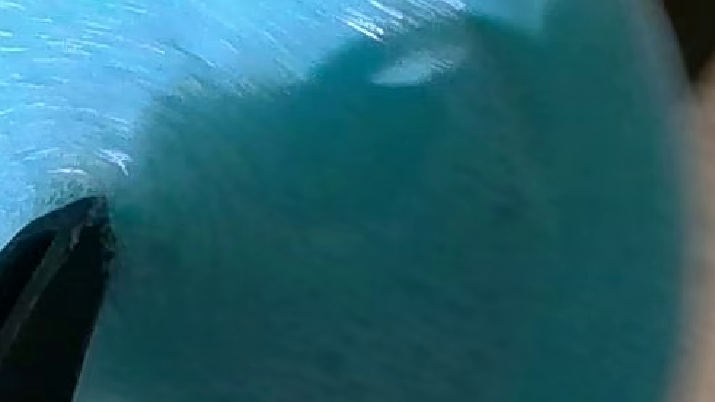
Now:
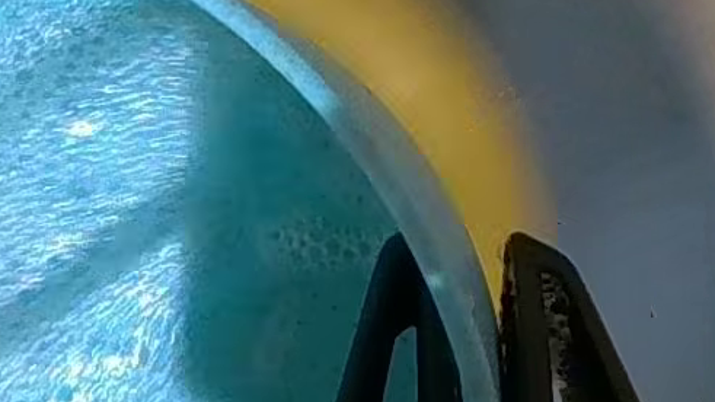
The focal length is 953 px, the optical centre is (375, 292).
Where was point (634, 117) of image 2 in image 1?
out of view
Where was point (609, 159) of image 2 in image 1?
out of view
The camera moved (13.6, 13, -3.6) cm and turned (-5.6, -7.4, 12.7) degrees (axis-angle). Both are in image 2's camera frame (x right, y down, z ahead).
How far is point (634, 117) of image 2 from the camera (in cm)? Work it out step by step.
In image 1: out of view, so can't triangulate
Depth ≈ 18.9 cm
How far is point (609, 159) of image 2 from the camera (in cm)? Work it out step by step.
In image 1: out of view, so can't triangulate
Depth ≈ 19.1 cm
